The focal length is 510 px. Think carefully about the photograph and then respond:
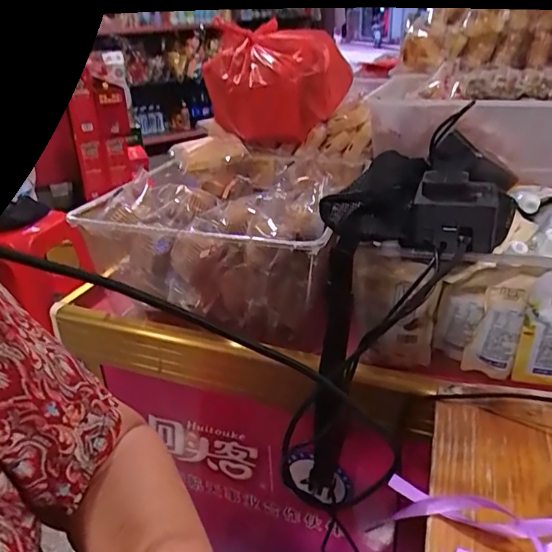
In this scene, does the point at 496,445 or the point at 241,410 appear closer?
the point at 496,445

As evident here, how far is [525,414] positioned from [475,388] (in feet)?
0.138

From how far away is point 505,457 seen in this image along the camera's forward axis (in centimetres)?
37.1

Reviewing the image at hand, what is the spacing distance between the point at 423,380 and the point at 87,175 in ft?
7.287

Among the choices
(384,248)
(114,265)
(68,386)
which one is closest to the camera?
(68,386)

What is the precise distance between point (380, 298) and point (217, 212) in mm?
233

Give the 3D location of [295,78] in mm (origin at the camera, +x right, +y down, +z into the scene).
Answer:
(28, -286, 741)

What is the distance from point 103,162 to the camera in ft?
7.650

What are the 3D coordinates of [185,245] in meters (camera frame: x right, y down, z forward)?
(-0.101, -0.034, 0.569)

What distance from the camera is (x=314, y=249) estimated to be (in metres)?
0.474

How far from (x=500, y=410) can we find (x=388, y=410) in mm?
124

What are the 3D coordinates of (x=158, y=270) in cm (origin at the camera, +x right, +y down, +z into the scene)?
(-13.6, -0.7, 59.3)

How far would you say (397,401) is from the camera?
0.500m

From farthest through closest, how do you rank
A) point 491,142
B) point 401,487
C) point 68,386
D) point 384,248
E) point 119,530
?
1. point 491,142
2. point 384,248
3. point 401,487
4. point 68,386
5. point 119,530

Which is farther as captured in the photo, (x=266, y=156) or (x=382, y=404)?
(x=266, y=156)

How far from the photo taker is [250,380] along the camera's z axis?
22.03 inches

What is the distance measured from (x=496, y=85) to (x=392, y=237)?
1.599ft

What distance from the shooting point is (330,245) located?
1.571 feet

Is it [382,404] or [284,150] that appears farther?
[284,150]

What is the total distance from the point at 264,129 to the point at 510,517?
61.3 cm

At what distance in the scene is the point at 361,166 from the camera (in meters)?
0.750

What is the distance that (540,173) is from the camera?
2.324 feet

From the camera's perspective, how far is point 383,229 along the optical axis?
0.467 metres
